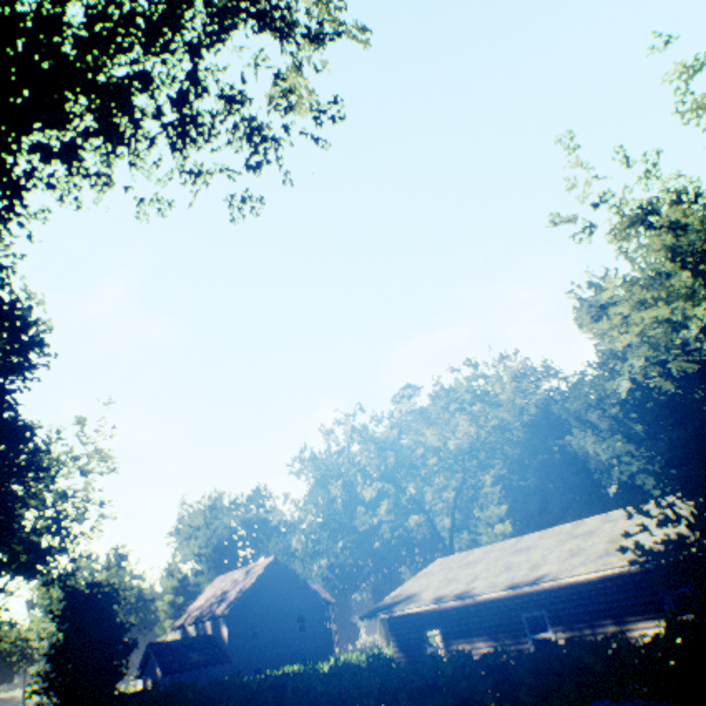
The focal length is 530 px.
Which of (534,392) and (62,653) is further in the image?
(534,392)

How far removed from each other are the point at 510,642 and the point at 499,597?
1594 millimetres

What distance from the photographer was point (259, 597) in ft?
149

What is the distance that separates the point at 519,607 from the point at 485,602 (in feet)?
4.79

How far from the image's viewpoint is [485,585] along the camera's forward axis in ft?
64.9

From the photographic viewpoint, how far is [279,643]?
44.6m

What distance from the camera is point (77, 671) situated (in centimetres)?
2111

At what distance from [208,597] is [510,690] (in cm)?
4779

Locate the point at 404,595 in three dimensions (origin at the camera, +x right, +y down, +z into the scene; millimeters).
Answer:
(2387, 11291, 23823)

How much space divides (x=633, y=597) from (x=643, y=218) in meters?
17.9

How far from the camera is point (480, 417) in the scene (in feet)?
139

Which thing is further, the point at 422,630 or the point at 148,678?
the point at 148,678

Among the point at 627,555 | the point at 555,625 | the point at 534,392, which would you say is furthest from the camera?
the point at 534,392

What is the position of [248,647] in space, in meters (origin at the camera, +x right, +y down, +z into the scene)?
(-8.80, 24.80, 42.69)

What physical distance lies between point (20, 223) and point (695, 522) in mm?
21060

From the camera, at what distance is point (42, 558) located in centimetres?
4447

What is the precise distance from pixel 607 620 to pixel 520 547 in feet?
20.8

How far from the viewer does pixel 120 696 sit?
22.6 m

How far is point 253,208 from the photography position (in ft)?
52.1

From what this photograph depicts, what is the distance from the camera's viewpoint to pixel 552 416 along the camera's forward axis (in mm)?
68791

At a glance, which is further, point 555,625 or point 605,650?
point 555,625

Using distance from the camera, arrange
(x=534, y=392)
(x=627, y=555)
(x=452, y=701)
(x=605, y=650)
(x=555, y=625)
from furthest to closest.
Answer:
(x=534, y=392) > (x=555, y=625) > (x=627, y=555) > (x=452, y=701) > (x=605, y=650)

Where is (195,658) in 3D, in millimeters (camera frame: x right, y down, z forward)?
(-12474, 24223, 39987)
